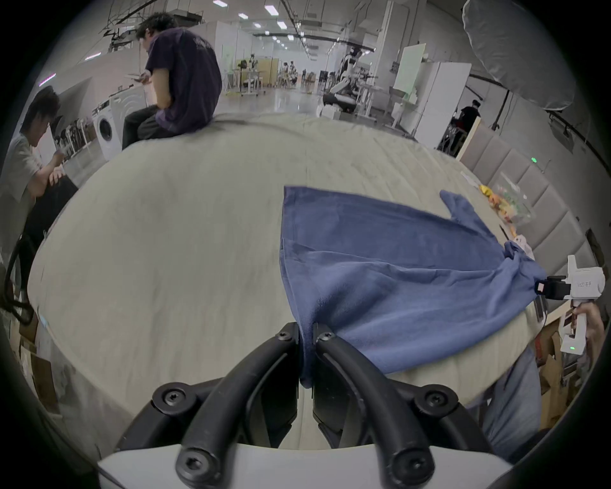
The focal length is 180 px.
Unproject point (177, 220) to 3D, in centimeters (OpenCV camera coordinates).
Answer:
(-22.7, -4.3, 26.8)

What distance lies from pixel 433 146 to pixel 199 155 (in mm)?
3102

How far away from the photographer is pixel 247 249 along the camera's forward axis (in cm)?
25.2

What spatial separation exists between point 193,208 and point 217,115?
2.590ft

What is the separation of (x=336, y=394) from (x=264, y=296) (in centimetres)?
16.5

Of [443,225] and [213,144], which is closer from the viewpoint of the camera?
[443,225]

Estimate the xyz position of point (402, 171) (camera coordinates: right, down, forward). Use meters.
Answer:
(0.309, -0.235, 0.497)

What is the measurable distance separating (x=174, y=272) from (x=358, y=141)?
27.63 inches

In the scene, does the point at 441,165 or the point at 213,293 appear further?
the point at 441,165

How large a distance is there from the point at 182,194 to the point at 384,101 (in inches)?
219.07

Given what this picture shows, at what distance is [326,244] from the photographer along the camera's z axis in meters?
0.273

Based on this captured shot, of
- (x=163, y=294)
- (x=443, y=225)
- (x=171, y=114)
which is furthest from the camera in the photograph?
(x=171, y=114)

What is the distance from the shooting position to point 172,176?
0.348 metres

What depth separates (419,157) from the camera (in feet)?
2.168

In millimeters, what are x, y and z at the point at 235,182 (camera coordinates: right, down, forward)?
(-148, -131, 346)

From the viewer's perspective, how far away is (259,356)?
0.228 feet

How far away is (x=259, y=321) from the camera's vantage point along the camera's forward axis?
7.67 inches

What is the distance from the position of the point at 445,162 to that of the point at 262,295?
1.106 metres

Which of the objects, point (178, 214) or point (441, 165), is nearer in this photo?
point (178, 214)

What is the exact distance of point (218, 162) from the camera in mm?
394

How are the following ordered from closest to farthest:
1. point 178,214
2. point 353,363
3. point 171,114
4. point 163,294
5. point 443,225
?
point 353,363 < point 163,294 < point 178,214 < point 443,225 < point 171,114

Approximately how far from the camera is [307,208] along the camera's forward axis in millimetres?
318

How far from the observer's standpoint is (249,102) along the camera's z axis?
10.331ft
